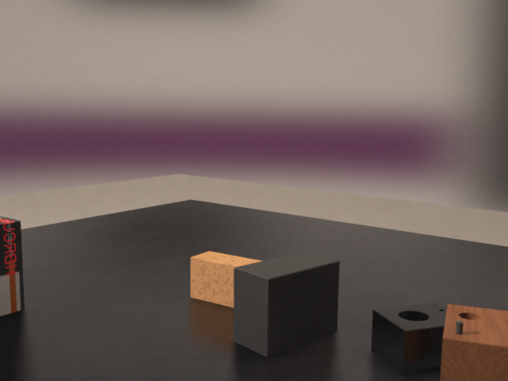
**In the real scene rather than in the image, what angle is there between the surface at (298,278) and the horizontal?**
90°

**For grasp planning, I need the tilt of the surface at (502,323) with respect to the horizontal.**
0°

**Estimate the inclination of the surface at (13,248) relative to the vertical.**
0°

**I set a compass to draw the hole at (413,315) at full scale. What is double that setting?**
23 millimetres

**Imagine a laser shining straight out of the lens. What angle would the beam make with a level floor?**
8°

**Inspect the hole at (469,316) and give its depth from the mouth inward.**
4 millimetres

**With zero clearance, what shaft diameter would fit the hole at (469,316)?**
14 millimetres

